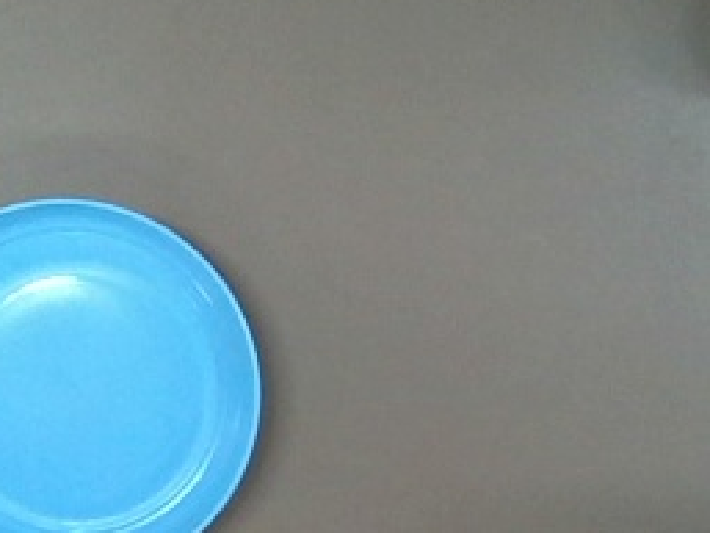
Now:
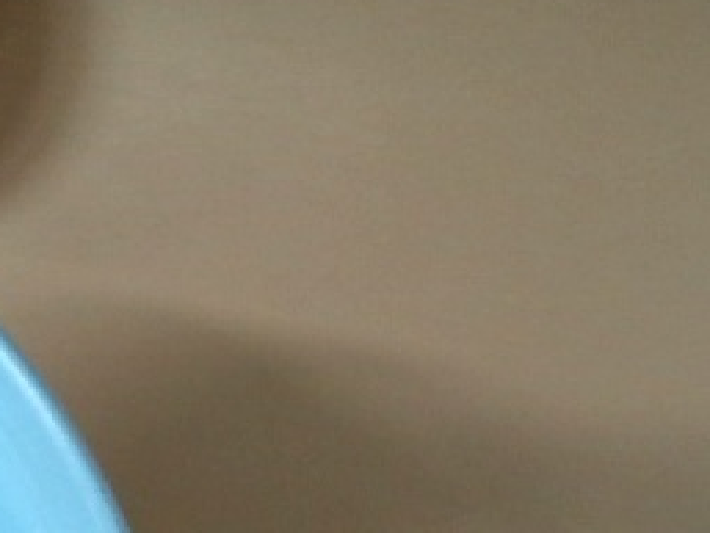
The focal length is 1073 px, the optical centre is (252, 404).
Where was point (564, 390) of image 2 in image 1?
[161, 179]
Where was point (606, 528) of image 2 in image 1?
[205, 261]
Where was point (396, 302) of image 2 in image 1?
[48, 143]
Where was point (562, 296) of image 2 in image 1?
[148, 122]
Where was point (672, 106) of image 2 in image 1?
out of view
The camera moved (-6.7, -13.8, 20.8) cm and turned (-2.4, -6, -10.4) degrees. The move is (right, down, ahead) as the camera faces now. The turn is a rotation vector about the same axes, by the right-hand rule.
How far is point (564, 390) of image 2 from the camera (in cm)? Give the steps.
Match in image 1: (161, 179)
Lens distortion: small
With the camera's turn undone = (161, 179) rotated by (2.4, 6, 10.4) degrees = (319, 130)
Shift in y = 130 − 390 = -260 px
Pixels from centre = 130 − 404 = -274 px
Depth = (focal length × move down − pixels from centre × move ahead) ÷ shift = (1073 × (-13.8) − (-274) × 20.8) ÷ (-260) = (-14807.4 − (-5699.2)) ÷ (-260) = -9108.2 ÷ (-260) = 35.0 cm
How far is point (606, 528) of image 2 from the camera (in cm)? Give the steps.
Match in image 1: (205, 261)
Lens distortion: small
With the camera's turn undone = (205, 261) rotated by (2.4, 6, 10.4) degrees = (348, 219)
Shift in y = 219 − 528 = -309 px
Pixels from centre = 219 − 404 = -185 px
Depth = (focal length × move down − pixels from centre × move ahead) ÷ shift = (1073 × (-13.8) − (-185) × 20.8) ÷ (-309) = (-14807.4 − (-3848)) ÷ (-309) = -10959.4 ÷ (-309) = 35.5 cm
